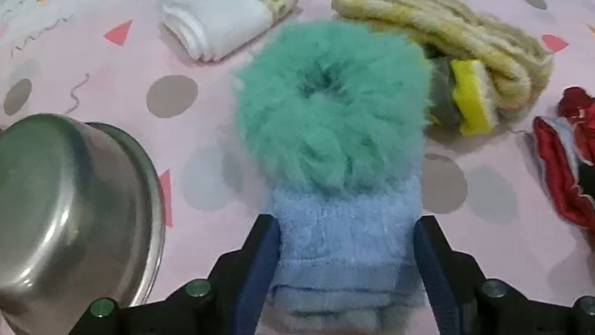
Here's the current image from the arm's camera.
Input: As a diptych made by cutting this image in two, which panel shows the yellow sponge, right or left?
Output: right
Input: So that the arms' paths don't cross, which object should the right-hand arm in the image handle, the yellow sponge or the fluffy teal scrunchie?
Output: the yellow sponge
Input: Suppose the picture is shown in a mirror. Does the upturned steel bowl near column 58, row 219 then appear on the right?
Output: yes
